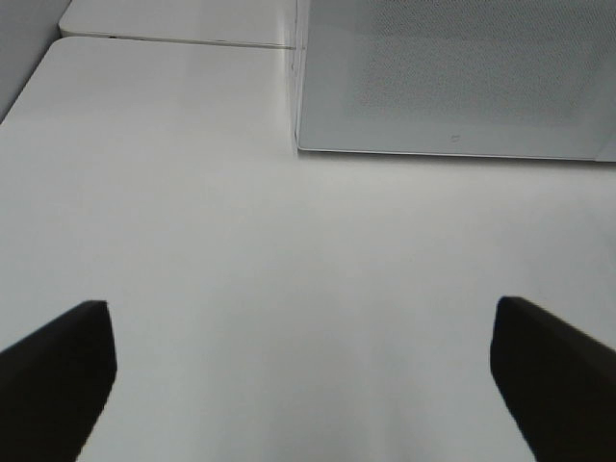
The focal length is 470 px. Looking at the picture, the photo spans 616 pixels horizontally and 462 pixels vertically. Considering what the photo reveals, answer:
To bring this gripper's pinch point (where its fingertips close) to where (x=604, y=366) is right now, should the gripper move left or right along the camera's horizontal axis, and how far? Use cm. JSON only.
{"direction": "right", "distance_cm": 5.3}

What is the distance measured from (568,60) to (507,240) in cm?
16.8

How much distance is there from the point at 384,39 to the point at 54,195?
341mm

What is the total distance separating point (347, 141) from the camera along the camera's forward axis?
0.491m

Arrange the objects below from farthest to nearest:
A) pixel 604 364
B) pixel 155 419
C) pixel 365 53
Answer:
pixel 365 53 → pixel 155 419 → pixel 604 364

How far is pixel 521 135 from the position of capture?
0.487 m

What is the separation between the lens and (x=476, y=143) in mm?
495

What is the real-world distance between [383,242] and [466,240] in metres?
0.080

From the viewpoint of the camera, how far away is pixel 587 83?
17.34 inches

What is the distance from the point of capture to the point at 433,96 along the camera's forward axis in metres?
0.451

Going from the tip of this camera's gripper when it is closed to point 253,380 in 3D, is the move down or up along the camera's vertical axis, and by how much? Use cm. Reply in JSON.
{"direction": "down", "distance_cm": 9.4}

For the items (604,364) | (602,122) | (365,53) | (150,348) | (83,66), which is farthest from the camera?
(83,66)

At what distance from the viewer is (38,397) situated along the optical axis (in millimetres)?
89

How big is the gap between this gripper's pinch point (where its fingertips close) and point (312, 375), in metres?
0.253

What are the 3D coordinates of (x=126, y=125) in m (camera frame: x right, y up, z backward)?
(-0.202, 0.095, -0.537)

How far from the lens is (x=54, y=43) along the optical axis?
64.1 centimetres

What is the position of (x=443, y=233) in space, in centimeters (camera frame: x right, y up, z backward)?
(13.1, -2.2, -45.3)

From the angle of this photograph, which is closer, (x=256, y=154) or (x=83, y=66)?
(x=256, y=154)

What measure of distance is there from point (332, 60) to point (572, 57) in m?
0.210

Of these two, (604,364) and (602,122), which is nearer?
(604,364)

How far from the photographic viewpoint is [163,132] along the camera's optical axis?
53.3cm

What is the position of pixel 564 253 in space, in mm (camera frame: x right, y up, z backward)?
(239, -40, -444)

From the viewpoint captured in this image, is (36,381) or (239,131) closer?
(36,381)

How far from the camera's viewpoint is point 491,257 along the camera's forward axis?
43.7 centimetres

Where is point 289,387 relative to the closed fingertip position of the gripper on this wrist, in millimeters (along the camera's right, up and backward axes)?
(-12, -99, -229)

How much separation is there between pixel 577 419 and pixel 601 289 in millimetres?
392
